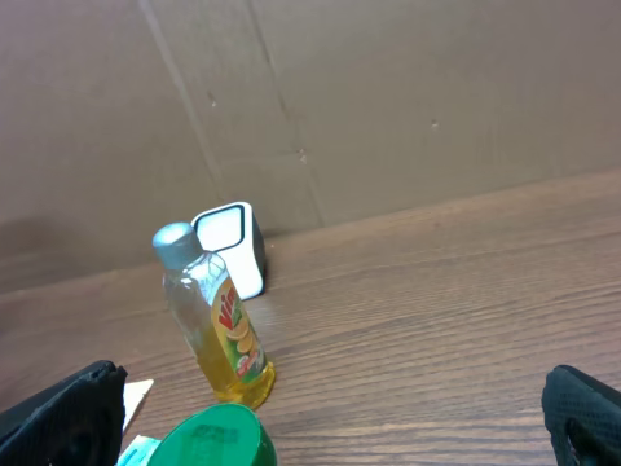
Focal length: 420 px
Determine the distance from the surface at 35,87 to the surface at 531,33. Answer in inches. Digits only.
27.4

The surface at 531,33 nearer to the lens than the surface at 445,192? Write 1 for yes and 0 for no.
1

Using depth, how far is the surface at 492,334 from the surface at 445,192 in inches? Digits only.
11.7

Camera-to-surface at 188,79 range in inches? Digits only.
23.6

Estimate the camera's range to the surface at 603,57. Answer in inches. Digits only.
18.9

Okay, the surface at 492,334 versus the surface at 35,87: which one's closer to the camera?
surface at 492,334

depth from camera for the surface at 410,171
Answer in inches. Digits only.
23.4

